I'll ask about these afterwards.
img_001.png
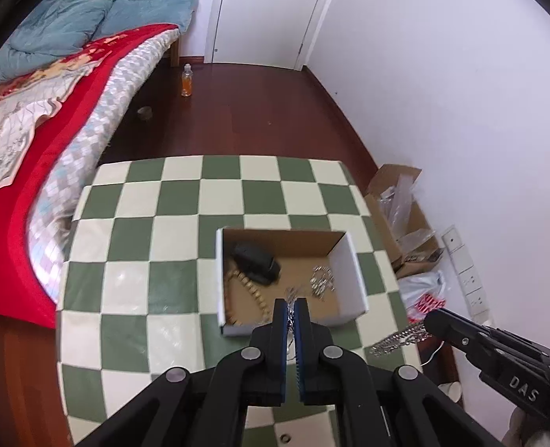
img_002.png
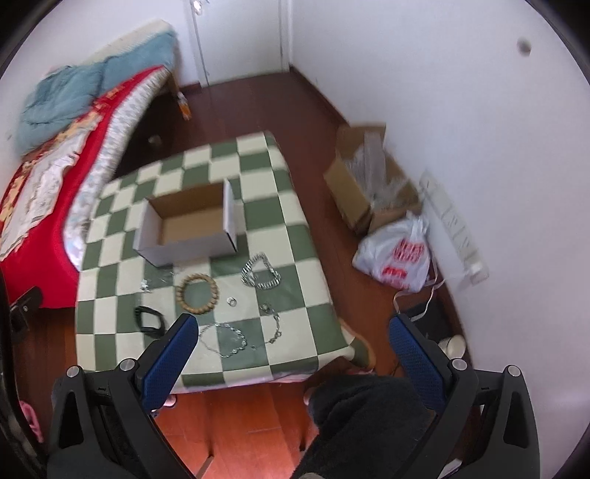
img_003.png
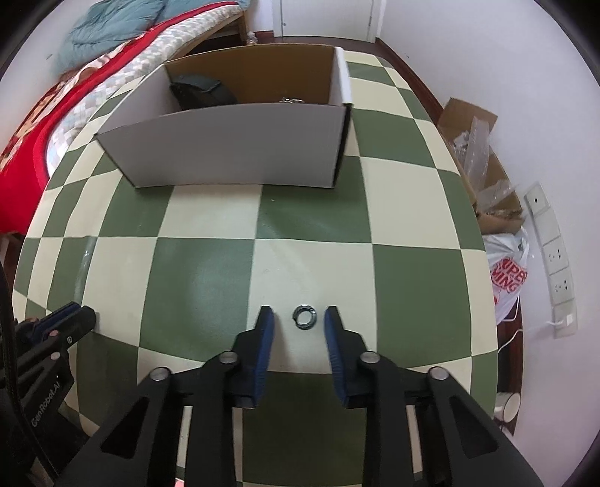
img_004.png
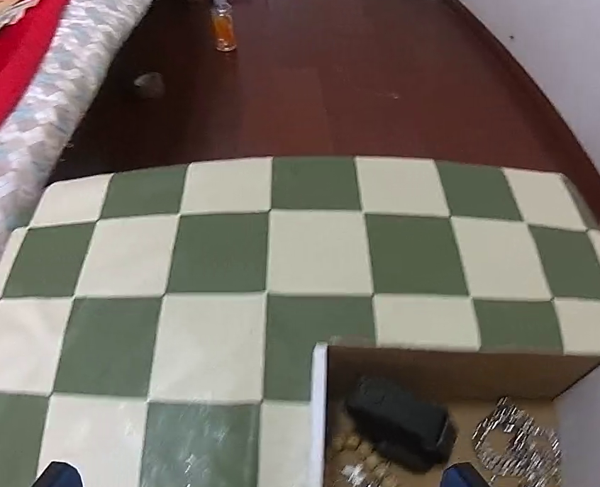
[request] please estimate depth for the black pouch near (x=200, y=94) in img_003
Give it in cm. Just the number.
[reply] 15.7
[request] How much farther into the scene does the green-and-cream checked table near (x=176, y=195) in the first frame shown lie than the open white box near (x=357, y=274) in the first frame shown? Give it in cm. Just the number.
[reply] 9.6
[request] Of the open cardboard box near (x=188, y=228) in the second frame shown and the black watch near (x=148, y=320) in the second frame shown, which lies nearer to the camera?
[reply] black watch
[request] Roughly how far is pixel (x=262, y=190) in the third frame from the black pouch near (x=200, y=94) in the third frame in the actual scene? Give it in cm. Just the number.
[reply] 11.6
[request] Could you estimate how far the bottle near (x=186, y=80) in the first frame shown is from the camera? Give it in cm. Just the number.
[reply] 131.1
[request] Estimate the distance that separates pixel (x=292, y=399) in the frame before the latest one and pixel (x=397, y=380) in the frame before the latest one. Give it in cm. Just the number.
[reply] 7.3
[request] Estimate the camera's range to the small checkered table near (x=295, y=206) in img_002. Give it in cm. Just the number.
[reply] 45.3
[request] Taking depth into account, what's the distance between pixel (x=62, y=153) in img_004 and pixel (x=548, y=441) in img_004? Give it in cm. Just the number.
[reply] 61.1
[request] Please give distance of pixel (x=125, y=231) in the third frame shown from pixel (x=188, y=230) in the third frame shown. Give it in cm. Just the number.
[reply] 6.4
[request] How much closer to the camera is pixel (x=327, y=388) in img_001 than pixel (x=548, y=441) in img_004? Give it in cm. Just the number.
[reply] 17.3
